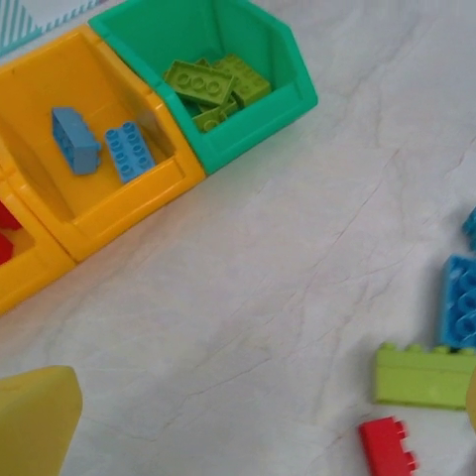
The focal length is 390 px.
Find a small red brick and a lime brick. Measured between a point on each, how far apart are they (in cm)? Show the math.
Small red brick: pixel (387, 446), depth ≈ 21.3 cm
Lime brick: pixel (424, 375), depth ≈ 22.8 cm
Offset across the image ≈ 4.3 cm
Depth offset = 22.8 − 21.3 = 1.5 cm
Distance = √(offset across the image² + depth offset²) = √(4.3² + 1.5²) = 4.6 cm
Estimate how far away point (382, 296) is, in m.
0.285
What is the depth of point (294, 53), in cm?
32.4
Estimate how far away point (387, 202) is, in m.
0.321
